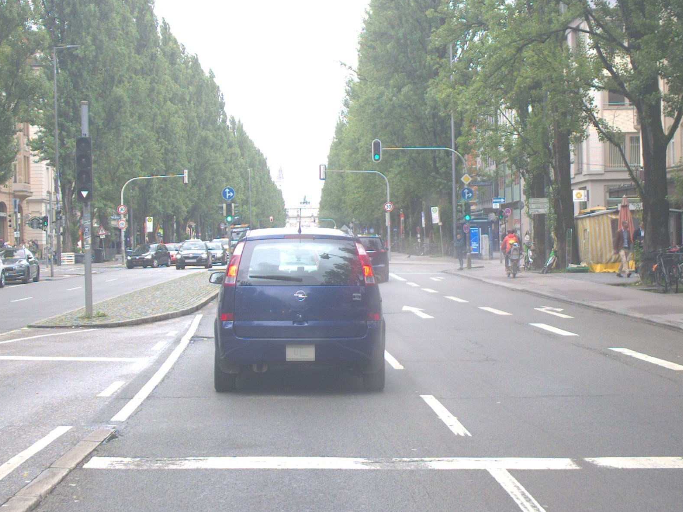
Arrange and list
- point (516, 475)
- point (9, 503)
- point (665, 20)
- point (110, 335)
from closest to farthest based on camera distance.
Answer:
point (9, 503), point (516, 475), point (110, 335), point (665, 20)

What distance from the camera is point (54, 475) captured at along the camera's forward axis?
9295mm

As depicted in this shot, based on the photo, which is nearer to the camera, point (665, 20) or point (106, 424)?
point (106, 424)

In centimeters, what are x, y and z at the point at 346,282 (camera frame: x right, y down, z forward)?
(5, 25, 1409)

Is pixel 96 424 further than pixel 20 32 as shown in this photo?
No

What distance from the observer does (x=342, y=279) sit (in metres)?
13.7

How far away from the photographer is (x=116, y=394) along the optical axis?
14240 mm

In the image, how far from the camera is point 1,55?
237 ft

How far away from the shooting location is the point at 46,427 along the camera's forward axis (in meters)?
11.8

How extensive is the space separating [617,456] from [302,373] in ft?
14.0

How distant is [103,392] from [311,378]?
2.19 meters

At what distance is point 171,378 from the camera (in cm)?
1598

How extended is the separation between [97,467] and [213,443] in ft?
4.42

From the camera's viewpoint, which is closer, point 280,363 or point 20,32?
point 280,363

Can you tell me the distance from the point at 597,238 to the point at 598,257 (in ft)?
2.31

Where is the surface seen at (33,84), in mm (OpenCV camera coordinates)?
(-15253, -8429, 73212)

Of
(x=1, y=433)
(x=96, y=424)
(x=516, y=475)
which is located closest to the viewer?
(x=516, y=475)

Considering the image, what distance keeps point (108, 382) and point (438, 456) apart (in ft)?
20.3

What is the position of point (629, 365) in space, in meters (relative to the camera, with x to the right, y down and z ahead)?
(3.40, 1.29, 17.60)

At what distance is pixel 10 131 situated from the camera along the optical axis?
72702mm

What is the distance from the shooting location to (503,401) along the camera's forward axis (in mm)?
13595

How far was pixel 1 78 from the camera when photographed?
72276 mm

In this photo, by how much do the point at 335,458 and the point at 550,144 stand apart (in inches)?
1886
